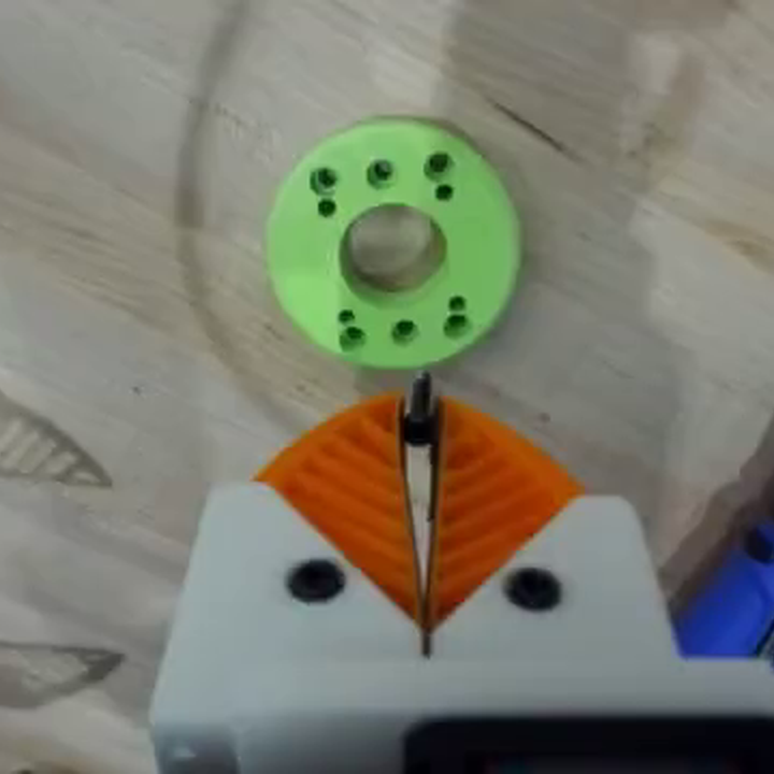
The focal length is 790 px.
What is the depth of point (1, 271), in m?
0.298
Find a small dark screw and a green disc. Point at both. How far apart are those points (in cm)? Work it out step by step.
Small dark screw: pixel (317, 581), depth ≈ 14.6 cm
Green disc: pixel (392, 164), depth ≈ 26.6 cm
Offset in the image plane ≈ 11.0 cm
Depth offset = 26.6 − 14.6 = 12.0 cm
Distance = √(offset in the image plane² + depth offset²) = √(11.0² + 12.0²) = 16.3 cm
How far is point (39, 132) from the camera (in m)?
0.276
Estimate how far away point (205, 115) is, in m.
0.272
